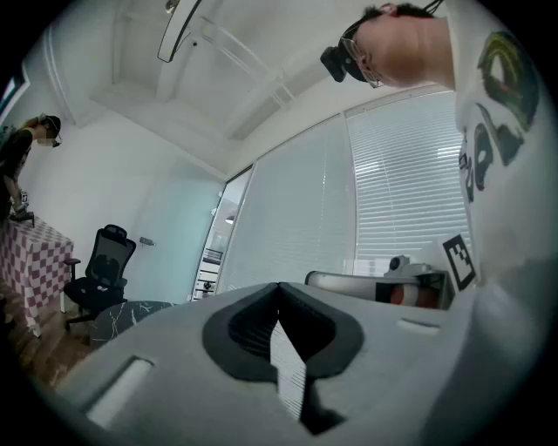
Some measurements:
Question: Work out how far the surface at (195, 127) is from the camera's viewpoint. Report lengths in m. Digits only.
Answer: 2.01

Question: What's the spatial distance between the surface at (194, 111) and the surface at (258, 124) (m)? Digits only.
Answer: 1.37

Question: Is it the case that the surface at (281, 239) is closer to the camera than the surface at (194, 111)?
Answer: yes

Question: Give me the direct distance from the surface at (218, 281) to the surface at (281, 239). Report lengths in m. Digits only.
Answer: 0.86

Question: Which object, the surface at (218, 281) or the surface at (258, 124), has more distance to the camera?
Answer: surface at (258, 124)

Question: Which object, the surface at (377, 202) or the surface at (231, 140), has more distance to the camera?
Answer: surface at (231, 140)

